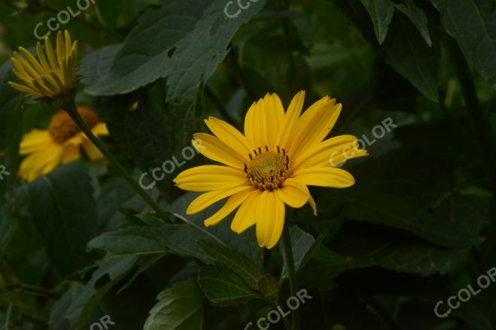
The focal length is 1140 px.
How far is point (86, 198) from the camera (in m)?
0.44
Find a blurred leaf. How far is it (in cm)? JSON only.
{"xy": [63, 214], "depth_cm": 43.3}
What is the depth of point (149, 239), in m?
0.36
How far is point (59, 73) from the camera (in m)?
0.35
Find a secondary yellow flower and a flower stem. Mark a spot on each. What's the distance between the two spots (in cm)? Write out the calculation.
Secondary yellow flower: at (269, 164), depth ≈ 32.9 cm
Flower stem: at (111, 157), depth ≈ 35.1 cm
Difference across the image ≈ 4.9 cm
Depth difference = 35.1 − 32.9 = 2.2 cm
Distance = √(difference across the image² + depth difference²) = √(4.9² + 2.2²) = 5.4 cm
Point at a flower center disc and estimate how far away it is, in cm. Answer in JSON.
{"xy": [68, 125], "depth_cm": 47.9}
